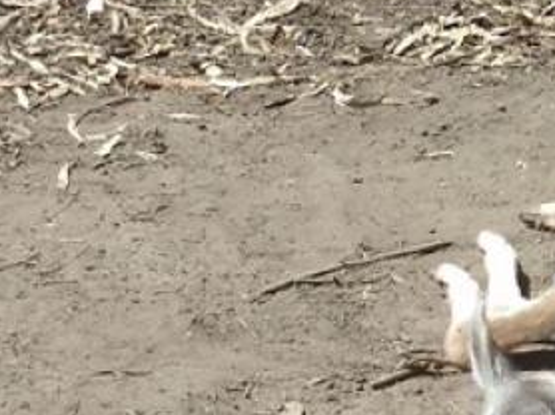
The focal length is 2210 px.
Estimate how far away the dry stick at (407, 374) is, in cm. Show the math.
Edge pixels: (367, 386), (455, 366)
Physical size ≈ 30.3 cm
Apparent size = √((455 − 367)² + (386 − 366)²) = 90 px
Depth = focal length × physical size ÷ apparent size = 2210 × 30.3 ÷ 90 = 744.0 cm
